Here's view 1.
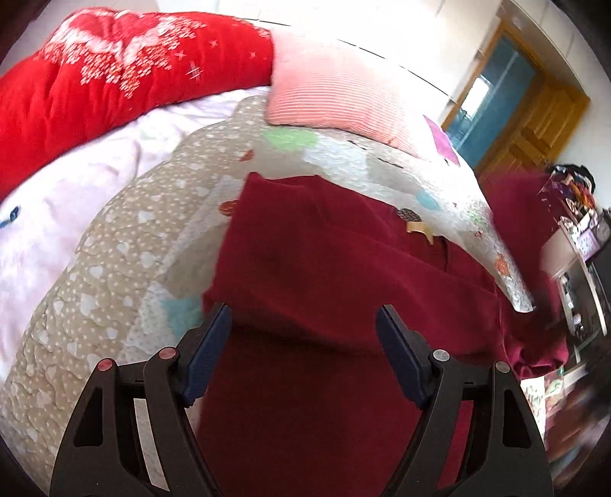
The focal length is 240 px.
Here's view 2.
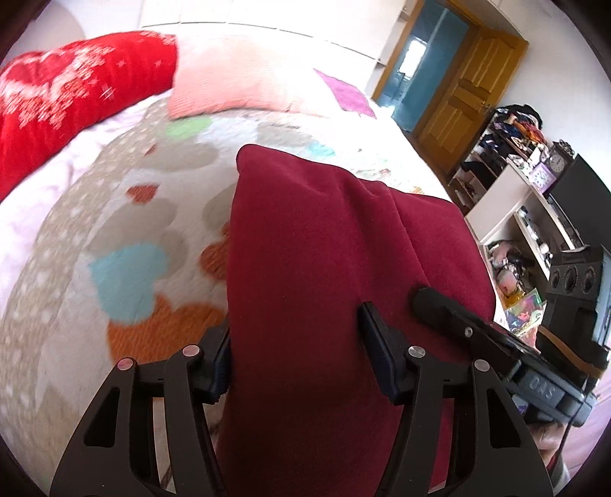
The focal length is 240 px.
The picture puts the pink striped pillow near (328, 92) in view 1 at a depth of 34.0 centimetres.
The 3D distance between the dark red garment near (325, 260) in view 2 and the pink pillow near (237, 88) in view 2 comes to 43.7 centimetres.
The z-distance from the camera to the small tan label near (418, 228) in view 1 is 29.4 centimetres.
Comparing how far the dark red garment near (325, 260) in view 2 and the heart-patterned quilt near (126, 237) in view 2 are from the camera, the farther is the heart-patterned quilt.
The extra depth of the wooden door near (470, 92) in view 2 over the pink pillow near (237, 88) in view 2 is 132.8 centimetres.
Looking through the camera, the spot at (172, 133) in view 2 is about 33.1 centimetres away.
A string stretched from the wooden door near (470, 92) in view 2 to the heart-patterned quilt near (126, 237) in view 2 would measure 314.4 centimetres.
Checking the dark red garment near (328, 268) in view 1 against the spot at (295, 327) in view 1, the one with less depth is the spot at (295, 327) in view 1.
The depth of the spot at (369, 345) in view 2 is 9.5 centimetres.
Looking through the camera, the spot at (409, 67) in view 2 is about 214.8 centimetres away.
